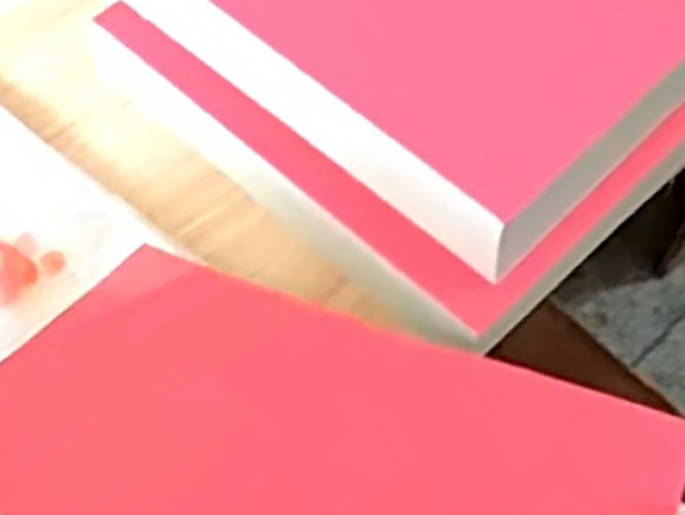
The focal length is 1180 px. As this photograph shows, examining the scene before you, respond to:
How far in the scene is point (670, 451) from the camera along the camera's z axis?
1.734ft

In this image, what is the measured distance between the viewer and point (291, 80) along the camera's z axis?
628 millimetres

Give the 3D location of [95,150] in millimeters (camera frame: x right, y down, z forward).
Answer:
(-145, -63, 684)

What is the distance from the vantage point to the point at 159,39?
26.39 inches

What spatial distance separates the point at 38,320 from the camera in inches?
23.73

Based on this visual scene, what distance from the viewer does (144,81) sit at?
2.290 ft

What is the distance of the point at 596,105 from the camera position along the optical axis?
68.5cm

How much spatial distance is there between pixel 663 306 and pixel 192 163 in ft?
3.664

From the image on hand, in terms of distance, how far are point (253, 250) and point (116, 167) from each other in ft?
0.320

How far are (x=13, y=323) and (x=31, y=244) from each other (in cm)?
4.8

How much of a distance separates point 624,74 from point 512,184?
91 millimetres

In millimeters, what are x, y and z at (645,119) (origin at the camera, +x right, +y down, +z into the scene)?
(162, -74, 639)

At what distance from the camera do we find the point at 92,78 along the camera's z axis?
27.95 inches

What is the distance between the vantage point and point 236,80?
65.1 centimetres

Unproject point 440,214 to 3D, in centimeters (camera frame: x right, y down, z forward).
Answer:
(4.9, -2.2, 59.6)

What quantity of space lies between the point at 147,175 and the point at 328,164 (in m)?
0.117

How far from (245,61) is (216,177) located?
7.3 cm

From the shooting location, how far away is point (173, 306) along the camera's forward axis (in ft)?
1.975
